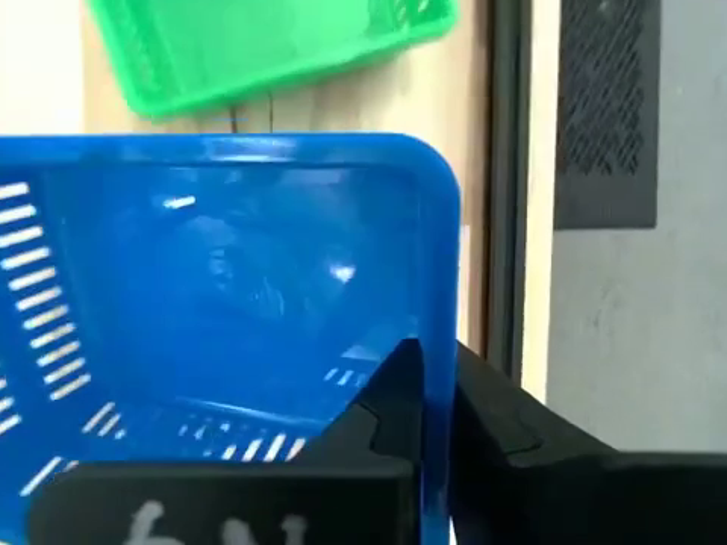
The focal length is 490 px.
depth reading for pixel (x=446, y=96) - 29 cm
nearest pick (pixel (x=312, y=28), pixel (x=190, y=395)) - pixel (x=190, y=395)
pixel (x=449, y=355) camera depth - 8 cm
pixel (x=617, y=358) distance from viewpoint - 122 cm
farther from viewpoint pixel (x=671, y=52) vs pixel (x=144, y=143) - pixel (x=671, y=52)
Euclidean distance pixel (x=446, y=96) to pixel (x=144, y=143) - 24 cm
